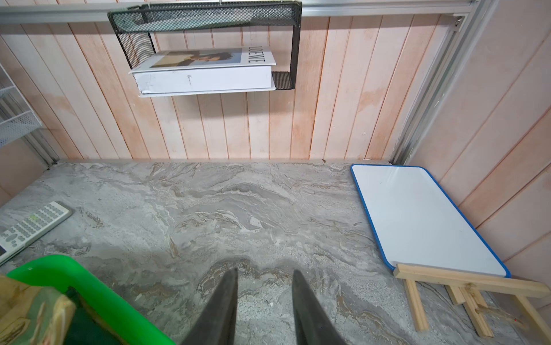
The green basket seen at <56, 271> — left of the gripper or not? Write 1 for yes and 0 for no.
1

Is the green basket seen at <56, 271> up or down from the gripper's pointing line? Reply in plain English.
In the tool frame, the vertical direction toward the green basket seen at <56, 271> is down.

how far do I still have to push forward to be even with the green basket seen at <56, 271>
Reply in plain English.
The forward distance from the fingertips along the gripper's axis to the green basket seen at <56, 271> is 13.5 cm.

